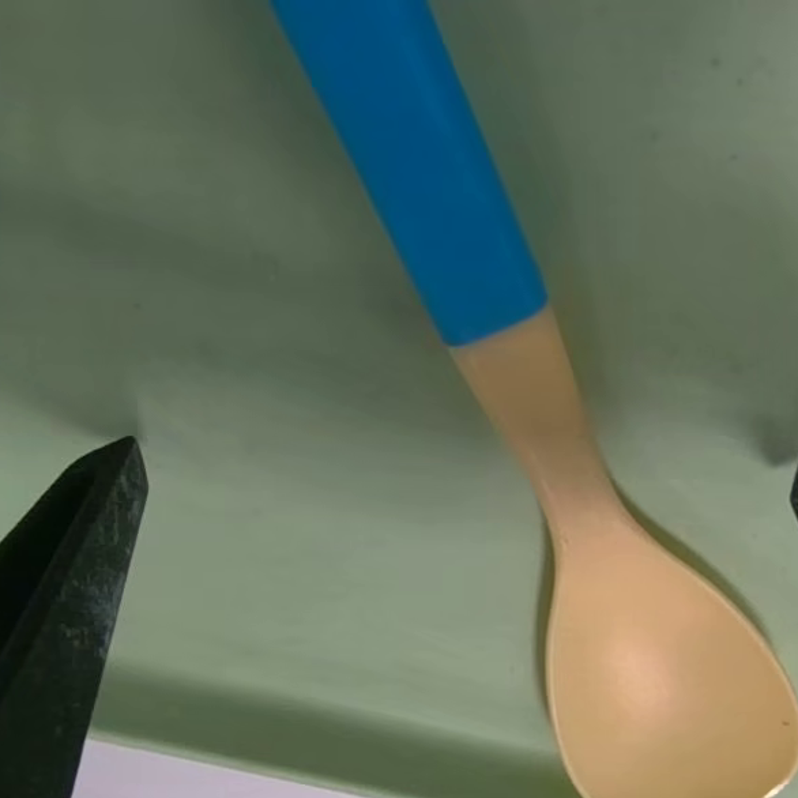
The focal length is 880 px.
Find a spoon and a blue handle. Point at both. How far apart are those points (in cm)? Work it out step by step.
Spoon: at (674, 706), depth ≈ 15.3 cm
Blue handle: at (365, 42), depth ≈ 8.8 cm
Offset across the image ≈ 9.7 cm
Depth offset = 15.3 − 8.8 = 6.5 cm
Total distance = √(offset across the image² + depth offset²) = √(9.7² + 6.5²) = 11.7 cm
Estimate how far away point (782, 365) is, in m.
0.125
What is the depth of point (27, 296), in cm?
12.1
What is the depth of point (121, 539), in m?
0.115
